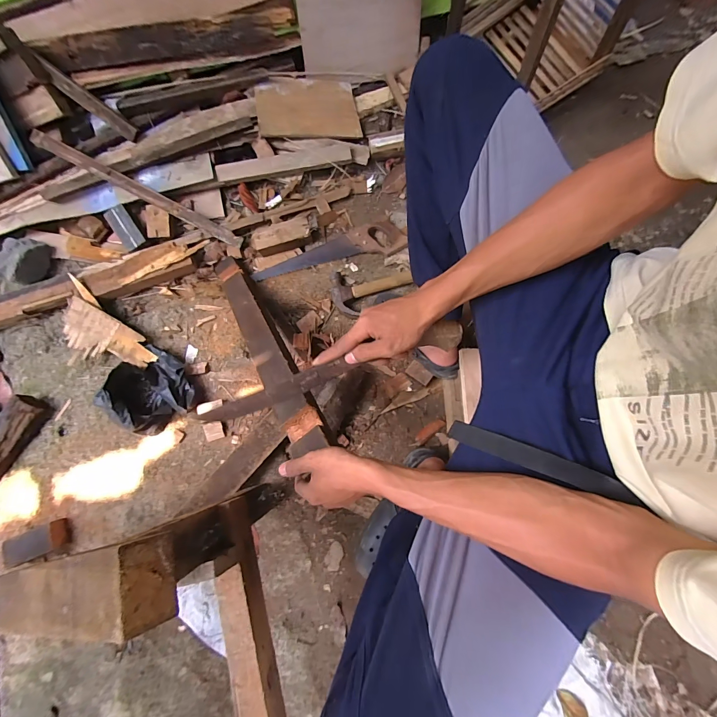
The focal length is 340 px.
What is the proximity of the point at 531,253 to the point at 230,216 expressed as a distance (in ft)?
2.488

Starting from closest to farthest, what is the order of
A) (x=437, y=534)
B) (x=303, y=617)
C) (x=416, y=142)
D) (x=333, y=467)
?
(x=437, y=534)
(x=333, y=467)
(x=416, y=142)
(x=303, y=617)

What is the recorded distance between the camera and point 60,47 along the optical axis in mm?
745

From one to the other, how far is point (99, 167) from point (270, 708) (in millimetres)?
1071

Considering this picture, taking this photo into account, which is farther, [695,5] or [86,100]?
[695,5]

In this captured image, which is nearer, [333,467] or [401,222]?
[333,467]

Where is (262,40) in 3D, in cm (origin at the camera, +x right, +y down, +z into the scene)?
(-23.7, -78.7, 83.4)

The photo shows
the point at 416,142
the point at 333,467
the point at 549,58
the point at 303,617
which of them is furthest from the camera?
the point at 549,58

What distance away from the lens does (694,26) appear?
1048mm

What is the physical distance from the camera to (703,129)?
255 millimetres

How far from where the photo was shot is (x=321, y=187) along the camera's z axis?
0.901 metres

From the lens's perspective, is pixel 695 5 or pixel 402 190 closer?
pixel 402 190

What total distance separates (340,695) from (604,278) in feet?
1.648

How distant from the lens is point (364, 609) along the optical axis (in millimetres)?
394

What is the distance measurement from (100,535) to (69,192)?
78.8 cm

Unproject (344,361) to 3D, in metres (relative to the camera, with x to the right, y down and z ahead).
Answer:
(-0.019, 0.003, 0.443)

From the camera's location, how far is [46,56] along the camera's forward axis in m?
0.749

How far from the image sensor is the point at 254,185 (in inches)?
34.68

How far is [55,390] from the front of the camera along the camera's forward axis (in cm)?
78.0

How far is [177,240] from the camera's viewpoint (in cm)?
83.2

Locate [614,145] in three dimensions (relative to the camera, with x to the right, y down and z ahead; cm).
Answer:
(75.3, -62.6, 99.0)

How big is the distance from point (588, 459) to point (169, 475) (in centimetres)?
77.3

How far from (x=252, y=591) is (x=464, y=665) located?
0.300 meters
